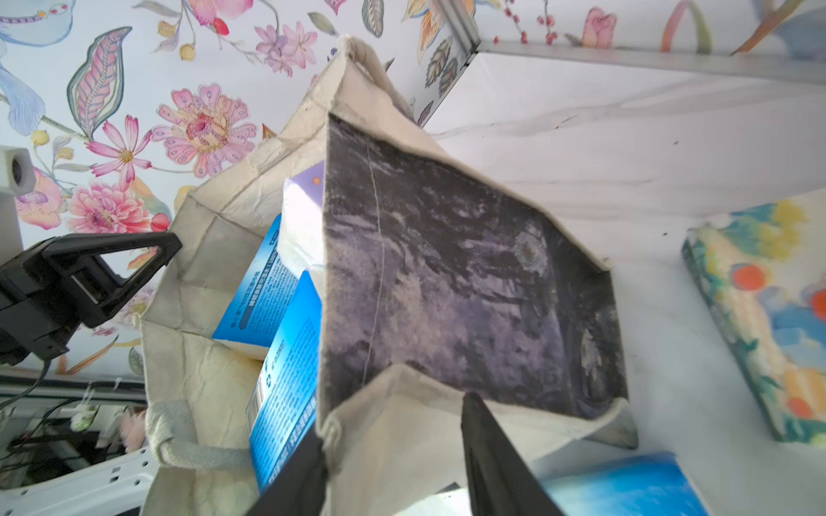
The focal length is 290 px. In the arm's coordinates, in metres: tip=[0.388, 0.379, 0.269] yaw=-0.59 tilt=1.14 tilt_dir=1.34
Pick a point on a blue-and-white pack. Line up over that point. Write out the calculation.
Blue-and-white pack: pixel (282, 403)
Spot straight below the gripper: (405, 411)
Gap right in the picture ≈ -0.116 m
Gap up in the picture ≈ 0.009 m
Picture right, in the arm's axes = (cos(yaw), sin(yaw)) = (cos(-0.59), sin(-0.59)) = (0.831, -0.556)
Picture up, in the arm's axes = (-sin(yaw), cos(yaw)) = (0.556, 0.831)
Move = gap right × picture right + gap up × picture up = -0.116 × (0.831, -0.556) + 0.009 × (0.556, 0.831) = (-0.091, 0.072) m
Goal = tip + move = (0.388, 0.379) + (-0.091, 0.072) = (0.297, 0.451) m
Distance to move = √((-0.091)² + 0.072²) = 0.116 m
Lined up to begin with (within 0.02 m)? 0.116 ≥ 0.02, so no
